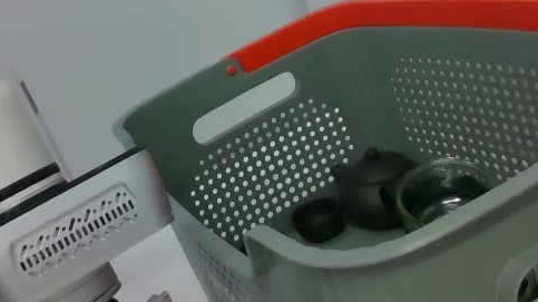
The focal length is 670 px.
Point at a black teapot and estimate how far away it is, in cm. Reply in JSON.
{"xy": [368, 181], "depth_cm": 59.0}
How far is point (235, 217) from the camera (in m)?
0.619
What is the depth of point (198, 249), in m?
0.453
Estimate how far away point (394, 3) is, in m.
0.556
